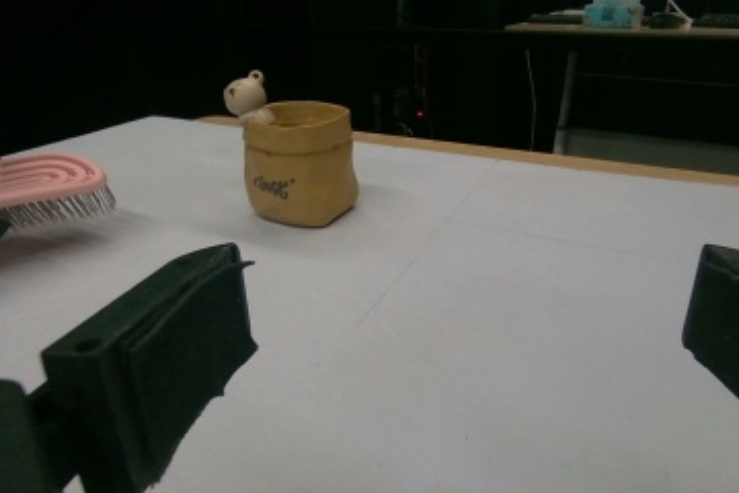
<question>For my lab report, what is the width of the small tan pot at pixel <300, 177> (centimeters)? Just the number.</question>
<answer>7.7</answer>
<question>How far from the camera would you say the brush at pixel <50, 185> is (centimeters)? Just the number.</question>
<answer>28.2</answer>
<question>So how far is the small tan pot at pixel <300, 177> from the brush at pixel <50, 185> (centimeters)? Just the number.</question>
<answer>15.5</answer>
